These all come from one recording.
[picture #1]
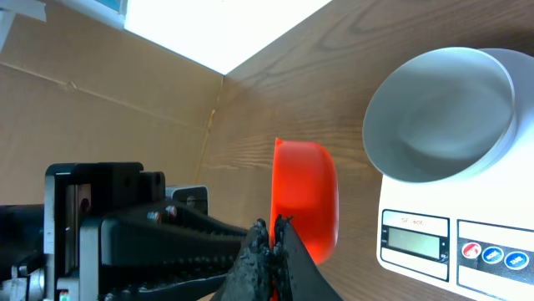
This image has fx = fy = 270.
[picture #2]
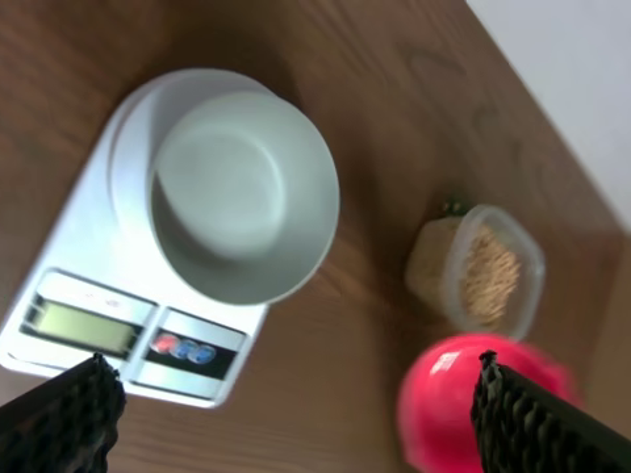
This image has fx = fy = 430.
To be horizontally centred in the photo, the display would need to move right.
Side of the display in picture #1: right.
